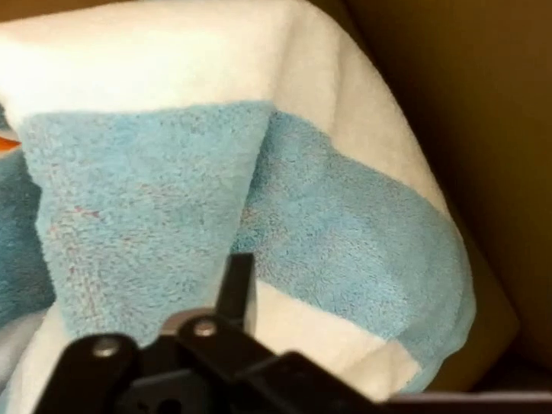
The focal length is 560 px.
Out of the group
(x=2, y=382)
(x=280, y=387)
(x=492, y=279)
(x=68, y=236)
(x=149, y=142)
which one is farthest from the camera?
(x=492, y=279)

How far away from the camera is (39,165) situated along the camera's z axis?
0.718 ft

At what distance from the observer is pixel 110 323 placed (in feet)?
0.672

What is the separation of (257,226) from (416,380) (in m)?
0.195

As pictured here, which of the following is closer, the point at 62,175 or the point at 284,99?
the point at 62,175

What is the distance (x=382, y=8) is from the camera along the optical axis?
1.320 ft

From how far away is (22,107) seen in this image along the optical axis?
0.230 m

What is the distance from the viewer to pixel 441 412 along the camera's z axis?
91 mm

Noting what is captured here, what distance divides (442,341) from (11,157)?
307 mm

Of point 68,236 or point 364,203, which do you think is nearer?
point 68,236

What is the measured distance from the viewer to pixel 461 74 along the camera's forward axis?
0.361 metres

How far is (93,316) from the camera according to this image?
203 millimetres

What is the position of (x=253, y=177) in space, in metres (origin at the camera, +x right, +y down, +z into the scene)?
(-0.012, -0.016, 0.308)

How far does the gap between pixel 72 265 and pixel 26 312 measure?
0.424 feet

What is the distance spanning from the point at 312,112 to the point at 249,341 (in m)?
0.234

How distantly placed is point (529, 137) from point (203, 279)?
8.64 inches

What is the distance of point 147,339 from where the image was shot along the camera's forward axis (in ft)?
0.700

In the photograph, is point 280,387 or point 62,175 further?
point 62,175

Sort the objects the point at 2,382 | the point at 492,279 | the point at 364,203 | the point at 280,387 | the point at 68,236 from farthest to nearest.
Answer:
the point at 492,279 → the point at 364,203 → the point at 2,382 → the point at 68,236 → the point at 280,387

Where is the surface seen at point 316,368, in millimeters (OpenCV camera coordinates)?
(7, 28, 95)

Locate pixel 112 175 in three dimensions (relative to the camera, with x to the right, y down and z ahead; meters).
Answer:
(-0.063, -0.012, 0.222)

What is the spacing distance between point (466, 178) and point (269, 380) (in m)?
0.385

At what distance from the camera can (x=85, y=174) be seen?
0.715ft
